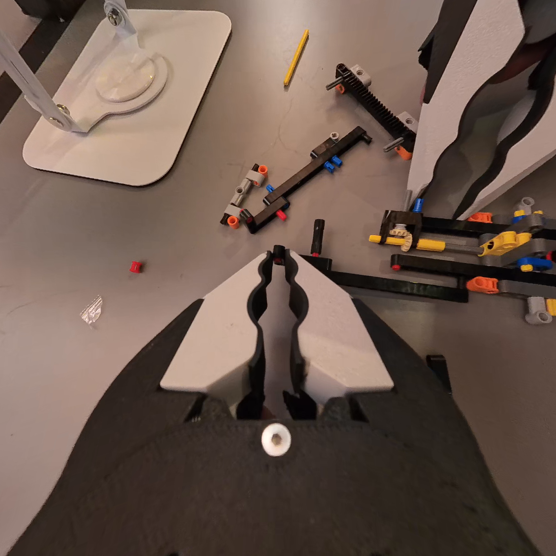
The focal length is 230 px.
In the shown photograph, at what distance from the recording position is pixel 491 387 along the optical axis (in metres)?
0.139

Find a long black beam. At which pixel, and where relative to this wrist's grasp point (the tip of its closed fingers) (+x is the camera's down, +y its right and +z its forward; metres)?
(391,284), offset (0.020, 0.074, 0.002)

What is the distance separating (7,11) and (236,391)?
22.76 inches

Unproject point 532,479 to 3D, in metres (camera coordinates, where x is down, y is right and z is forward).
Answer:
(0.109, 0.137, 0.126)

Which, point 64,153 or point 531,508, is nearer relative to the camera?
point 531,508

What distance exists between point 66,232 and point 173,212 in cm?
9.9

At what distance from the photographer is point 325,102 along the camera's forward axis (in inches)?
8.33

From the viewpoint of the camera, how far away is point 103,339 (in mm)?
175

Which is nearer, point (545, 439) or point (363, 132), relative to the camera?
point (545, 439)

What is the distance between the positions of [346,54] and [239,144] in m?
0.139

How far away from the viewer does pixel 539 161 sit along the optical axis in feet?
0.407

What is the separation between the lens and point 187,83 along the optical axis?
0.766 ft

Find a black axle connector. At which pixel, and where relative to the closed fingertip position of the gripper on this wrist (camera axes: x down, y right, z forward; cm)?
(318, 233), offset (-1.5, 2.8, 0.9)

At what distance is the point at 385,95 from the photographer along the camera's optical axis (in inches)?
8.10

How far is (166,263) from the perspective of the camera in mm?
187

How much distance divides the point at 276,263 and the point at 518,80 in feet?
0.841

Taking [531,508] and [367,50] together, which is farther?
[367,50]

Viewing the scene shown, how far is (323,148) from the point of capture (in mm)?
190

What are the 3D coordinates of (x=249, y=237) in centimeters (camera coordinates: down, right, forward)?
(-3.2, -2.3, 18.4)

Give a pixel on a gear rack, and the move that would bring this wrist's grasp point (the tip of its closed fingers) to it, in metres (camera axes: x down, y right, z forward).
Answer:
(373,102), offset (-0.126, 0.077, 0.037)
